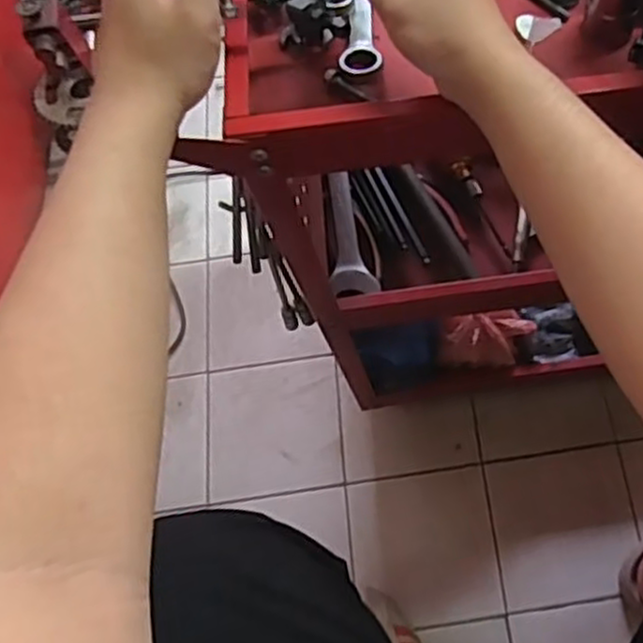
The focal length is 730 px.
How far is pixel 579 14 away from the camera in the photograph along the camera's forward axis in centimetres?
53.5

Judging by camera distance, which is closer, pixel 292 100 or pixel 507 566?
pixel 292 100

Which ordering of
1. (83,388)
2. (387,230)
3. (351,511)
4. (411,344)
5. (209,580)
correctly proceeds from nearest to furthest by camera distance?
1. (83,388)
2. (209,580)
3. (387,230)
4. (411,344)
5. (351,511)

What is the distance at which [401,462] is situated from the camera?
109.5 centimetres

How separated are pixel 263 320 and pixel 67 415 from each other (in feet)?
2.97

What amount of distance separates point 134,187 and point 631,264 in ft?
0.86

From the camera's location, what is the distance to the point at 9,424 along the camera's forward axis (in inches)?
12.78

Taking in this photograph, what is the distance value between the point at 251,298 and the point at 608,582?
0.70m

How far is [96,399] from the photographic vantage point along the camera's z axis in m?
0.34

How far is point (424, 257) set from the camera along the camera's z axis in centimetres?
77.3

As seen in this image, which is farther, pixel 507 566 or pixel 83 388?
pixel 507 566

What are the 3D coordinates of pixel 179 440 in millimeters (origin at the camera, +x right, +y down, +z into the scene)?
(-204, 174, 1177)

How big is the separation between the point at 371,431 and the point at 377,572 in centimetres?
19.7

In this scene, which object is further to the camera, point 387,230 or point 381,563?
point 381,563

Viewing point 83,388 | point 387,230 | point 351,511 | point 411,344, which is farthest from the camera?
point 351,511

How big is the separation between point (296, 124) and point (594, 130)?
199 millimetres

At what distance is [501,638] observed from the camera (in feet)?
3.24

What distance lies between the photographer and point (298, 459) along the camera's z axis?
113.7 centimetres

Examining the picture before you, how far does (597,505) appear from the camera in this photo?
3.355 ft

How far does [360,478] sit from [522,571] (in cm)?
26.5

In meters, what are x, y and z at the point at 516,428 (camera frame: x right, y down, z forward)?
(0.297, 0.161, 1.082)

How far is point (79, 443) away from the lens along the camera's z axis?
13.05 inches

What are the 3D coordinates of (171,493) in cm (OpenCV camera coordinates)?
(-20.6, 24.5, 114.1)
